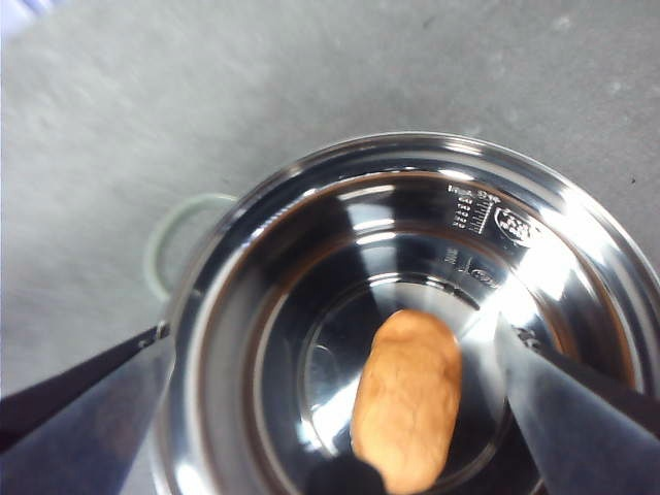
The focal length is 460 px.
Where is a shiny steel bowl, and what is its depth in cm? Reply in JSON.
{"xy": [455, 227], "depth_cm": 28.3}
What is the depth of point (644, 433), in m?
0.080
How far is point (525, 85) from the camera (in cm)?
40.7
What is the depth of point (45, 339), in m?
0.385
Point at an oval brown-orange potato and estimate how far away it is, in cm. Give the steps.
Location: (408, 391)
Edges: (358, 391), (456, 414)
Size in the image = √((456 - 358)² + (414 - 391)²) = 101 px
Actual size ≈ 5.0 cm
Depth = focal length × actual size / size in the image = 460 × 5.0 / 101 = 22.8 cm
